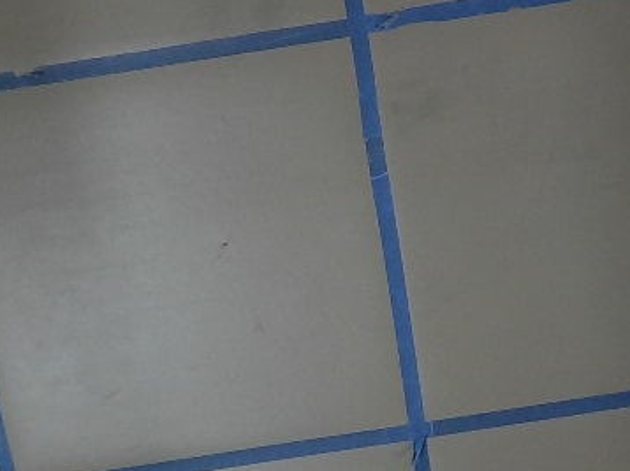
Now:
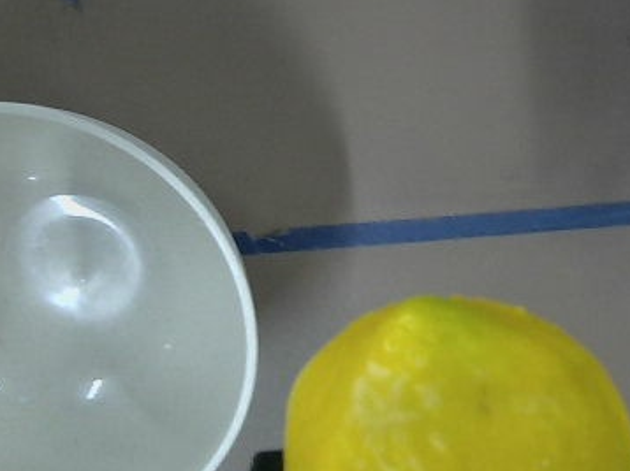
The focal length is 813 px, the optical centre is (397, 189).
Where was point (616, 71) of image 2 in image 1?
out of view
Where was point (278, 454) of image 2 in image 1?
on the gripper
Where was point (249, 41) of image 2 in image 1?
out of view
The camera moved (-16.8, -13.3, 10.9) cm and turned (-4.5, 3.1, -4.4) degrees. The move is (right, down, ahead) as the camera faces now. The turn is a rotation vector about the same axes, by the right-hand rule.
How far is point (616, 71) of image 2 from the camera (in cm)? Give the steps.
Match in image 1: out of view, so can't triangulate
Estimated depth ≈ 31.2 cm
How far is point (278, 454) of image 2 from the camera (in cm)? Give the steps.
Match in image 1: it moves with the camera, so can't triangulate
Estimated depth ≈ 15.0 cm
